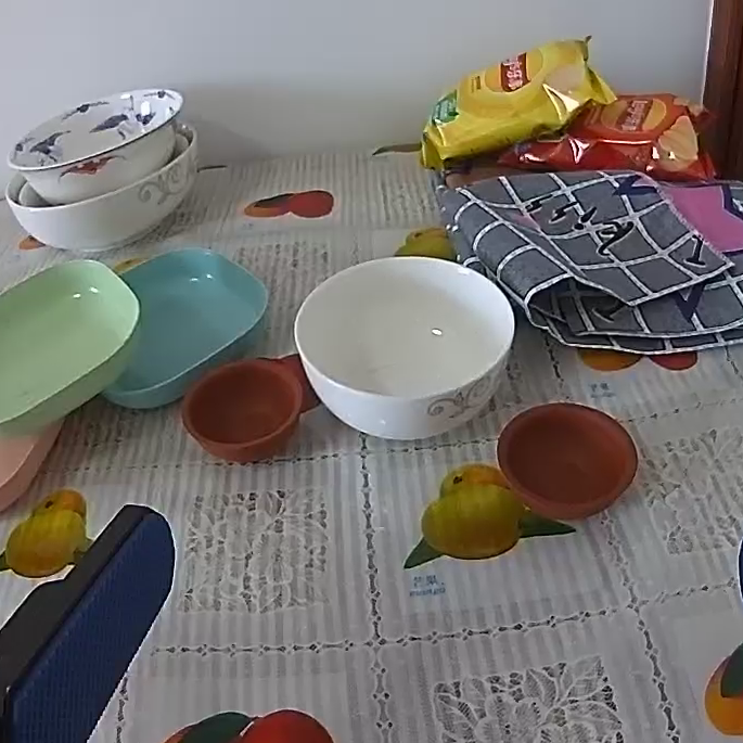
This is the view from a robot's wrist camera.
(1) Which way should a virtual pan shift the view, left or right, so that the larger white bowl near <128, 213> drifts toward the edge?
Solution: right
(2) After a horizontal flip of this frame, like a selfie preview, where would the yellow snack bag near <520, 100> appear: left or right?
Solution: left
